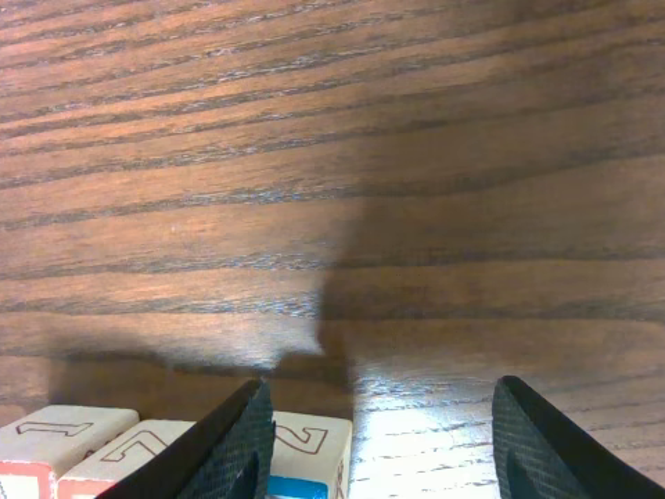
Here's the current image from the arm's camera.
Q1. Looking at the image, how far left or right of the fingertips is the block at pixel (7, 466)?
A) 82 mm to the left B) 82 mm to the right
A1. A

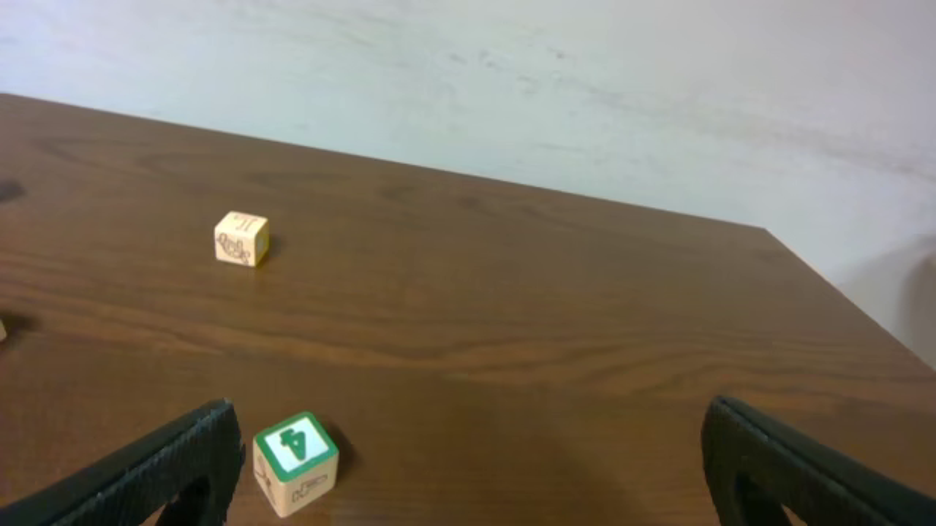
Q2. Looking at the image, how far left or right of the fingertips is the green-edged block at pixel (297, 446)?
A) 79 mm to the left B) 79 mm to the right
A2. A

